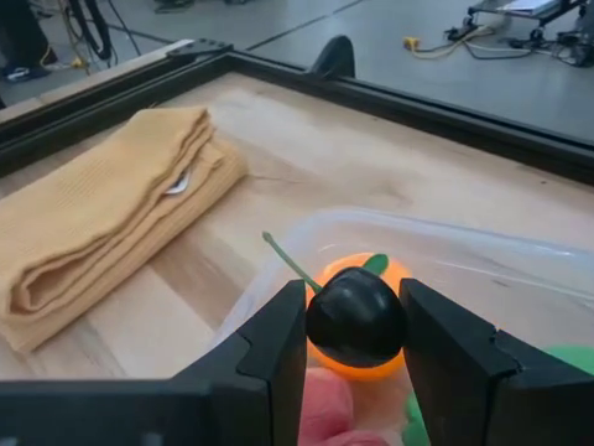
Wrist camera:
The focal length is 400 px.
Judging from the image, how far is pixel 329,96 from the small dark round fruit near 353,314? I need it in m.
0.331 m.
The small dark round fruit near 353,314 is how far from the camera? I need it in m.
0.092 m.
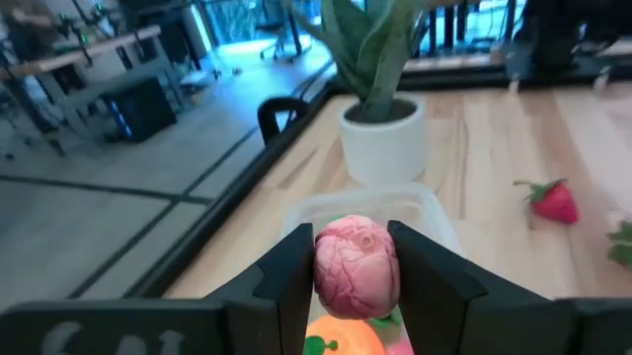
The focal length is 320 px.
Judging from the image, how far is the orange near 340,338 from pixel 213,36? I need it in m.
5.137 m.
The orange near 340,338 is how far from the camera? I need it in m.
0.173 m.
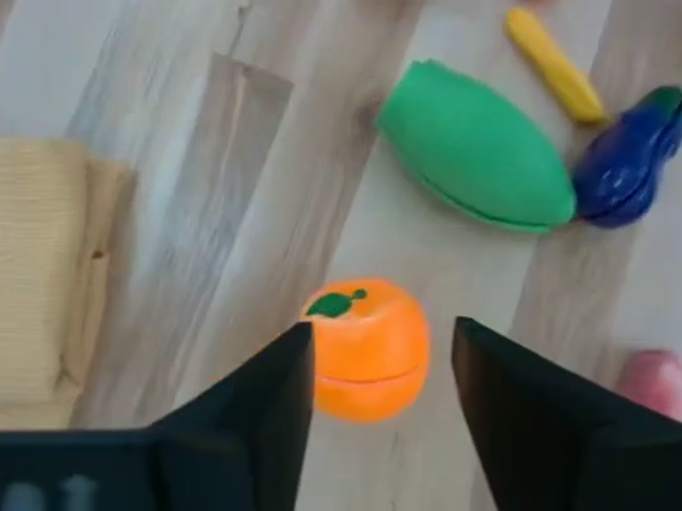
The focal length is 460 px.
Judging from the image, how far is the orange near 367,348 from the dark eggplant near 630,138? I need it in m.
0.145 m.
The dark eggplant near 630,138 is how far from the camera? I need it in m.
0.196 m.
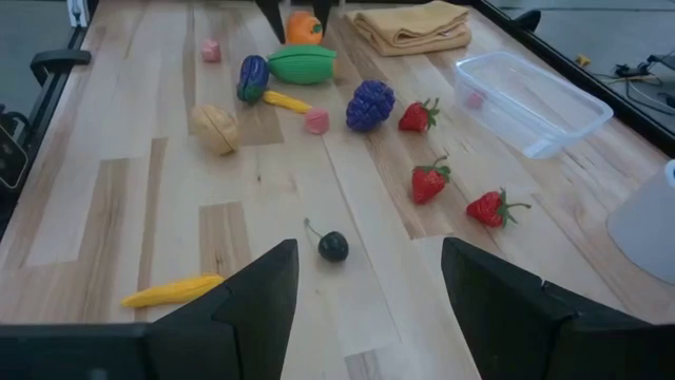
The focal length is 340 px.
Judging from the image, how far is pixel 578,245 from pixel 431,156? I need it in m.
0.167 m.
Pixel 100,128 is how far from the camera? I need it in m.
0.357 m.
